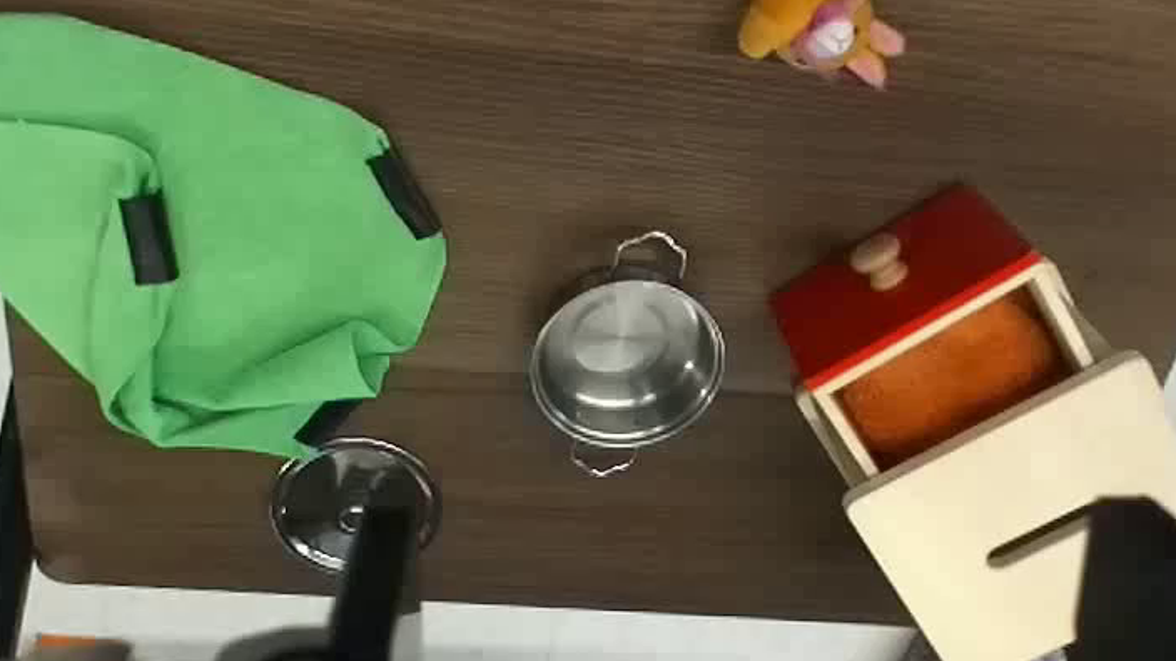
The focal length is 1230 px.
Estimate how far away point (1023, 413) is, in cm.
55.7
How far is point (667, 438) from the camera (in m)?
0.638
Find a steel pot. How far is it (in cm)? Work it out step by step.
Position in the image: (627, 364)
Edges: (542, 412), (699, 303)
Span in pixels = sqrt((699 - 542)**2 + (412 - 303)**2) = 191 px
Actual span ~ 9.7 cm
Depth = focal length * actual span / span in pixels = 1230 * 9.7 / 191 = 62.5 cm
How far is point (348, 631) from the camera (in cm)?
12.3
